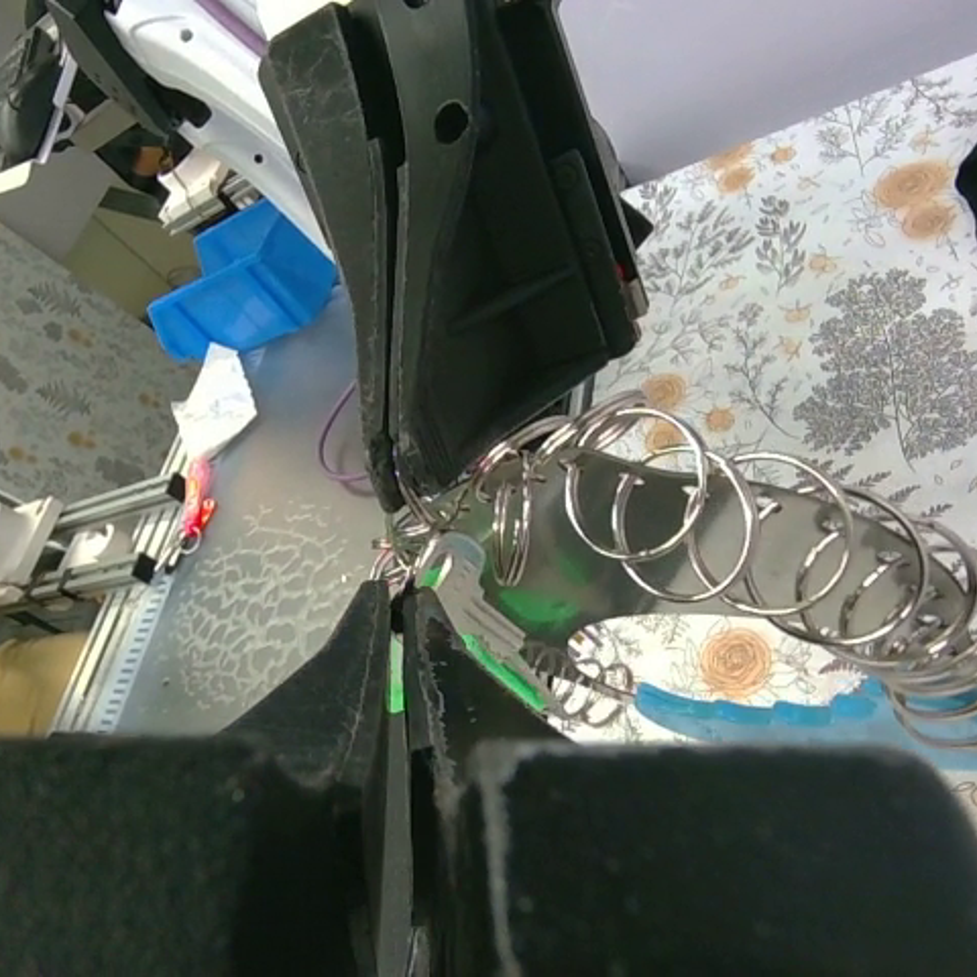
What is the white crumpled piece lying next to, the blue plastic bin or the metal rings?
The white crumpled piece is next to the blue plastic bin.
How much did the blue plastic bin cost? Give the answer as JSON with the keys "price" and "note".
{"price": null, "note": "The photo can't show what it cost."}
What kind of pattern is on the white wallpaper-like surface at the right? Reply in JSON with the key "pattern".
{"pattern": "plants and flowers"}
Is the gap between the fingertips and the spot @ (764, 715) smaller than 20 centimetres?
no
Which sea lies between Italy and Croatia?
The Adriatic Sea
